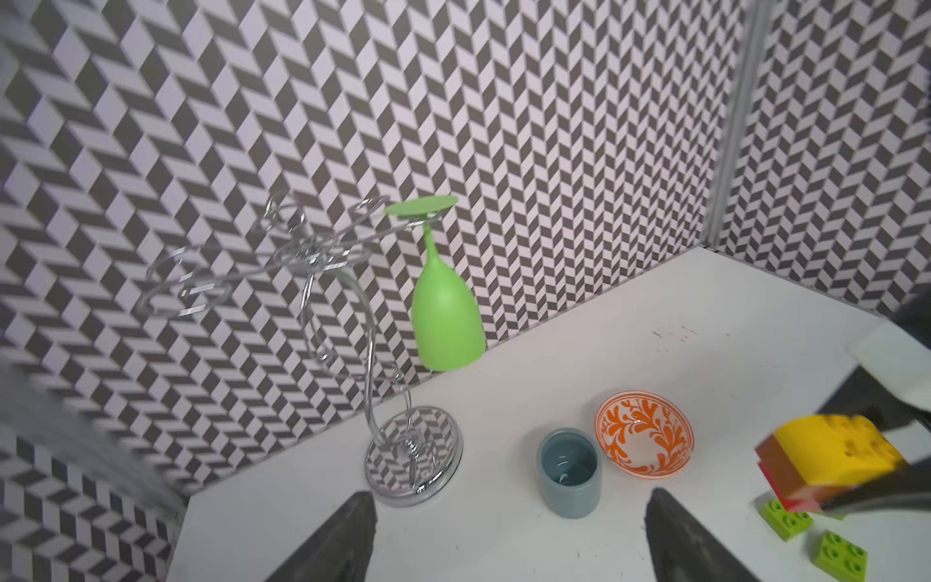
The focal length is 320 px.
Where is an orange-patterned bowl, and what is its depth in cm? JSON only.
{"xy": [645, 435], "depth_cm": 44.0}
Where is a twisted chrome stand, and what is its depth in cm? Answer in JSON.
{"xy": [415, 449], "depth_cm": 47.7}
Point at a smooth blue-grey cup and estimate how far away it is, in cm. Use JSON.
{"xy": [567, 455], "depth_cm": 42.0}
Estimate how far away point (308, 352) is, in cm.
51.7
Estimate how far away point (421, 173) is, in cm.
48.4
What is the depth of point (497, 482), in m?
0.442
